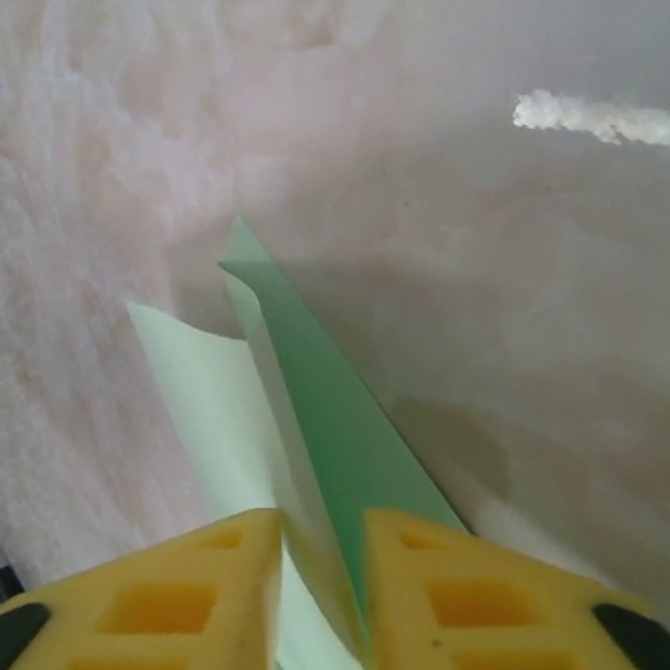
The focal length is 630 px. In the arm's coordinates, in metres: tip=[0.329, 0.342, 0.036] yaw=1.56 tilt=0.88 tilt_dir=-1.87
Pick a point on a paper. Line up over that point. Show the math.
Paper: pixel (281, 428)
Spot straight below the gripper: (432, 481)
Offset right in the image ≈ -0.037 m
Offset up in the image ≈ -0.002 m
Image right, in the arm's axes = (cos(yaw), sin(yaw)) = (cos(1.56), sin(1.56)) = (0.011, 1.000)
Image up, in the arm's axes = (-sin(yaw), cos(yaw)) = (-1.000, 0.011)
Move = offset right * image right + offset up * image up = -0.037 * (0.011, 1.000) + (-0.002) * (-1.000, 0.011) = (0.002, -0.037) m
Target = tip + move = (0.329, 0.342) + (0.002, -0.037) = (0.331, 0.305) m
Length of the move = sqrt(0.002^2 + (-0.037)^2) = 0.037 m
Lined up to begin with (within 0.02 m)? 0.037 >= 0.02, so no
